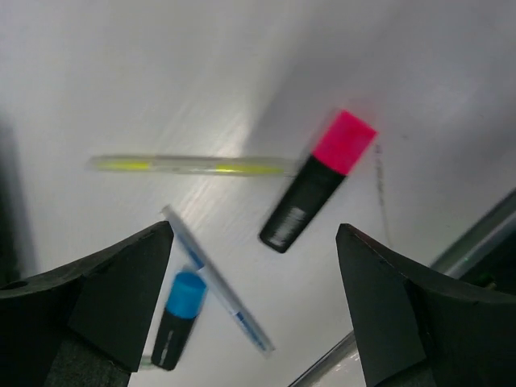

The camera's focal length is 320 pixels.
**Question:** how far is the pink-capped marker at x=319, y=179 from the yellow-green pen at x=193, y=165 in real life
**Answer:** I get 8.8 centimeters.

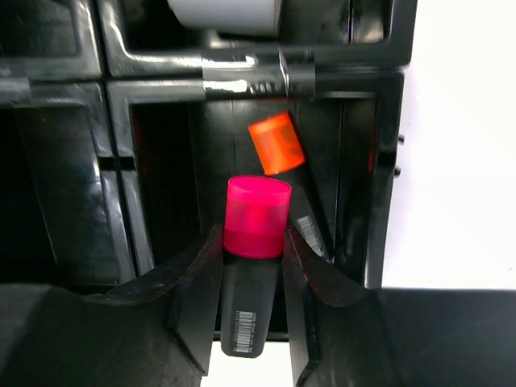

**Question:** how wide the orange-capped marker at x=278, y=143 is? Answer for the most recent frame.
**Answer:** 2.7 centimeters wide.

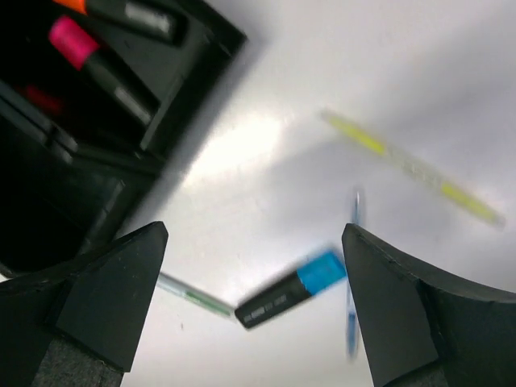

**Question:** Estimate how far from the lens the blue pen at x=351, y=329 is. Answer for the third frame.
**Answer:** Maybe 27.1 centimeters.

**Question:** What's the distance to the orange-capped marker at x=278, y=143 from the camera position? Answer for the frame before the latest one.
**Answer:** Its depth is about 19.1 centimeters.

